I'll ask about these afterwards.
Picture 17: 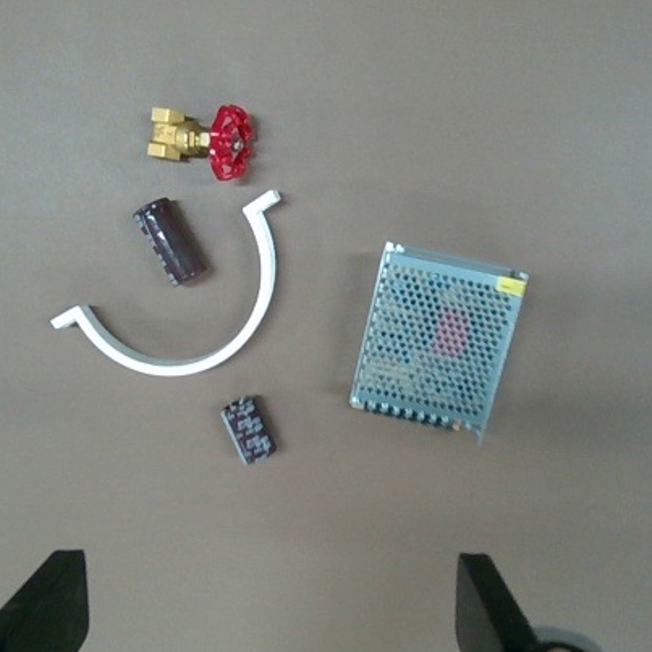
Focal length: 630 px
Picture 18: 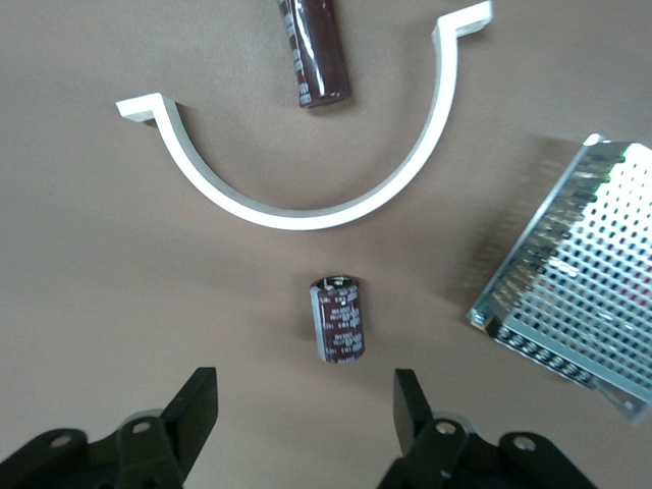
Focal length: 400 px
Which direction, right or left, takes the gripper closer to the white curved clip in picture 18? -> Right
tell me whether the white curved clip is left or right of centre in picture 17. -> Left
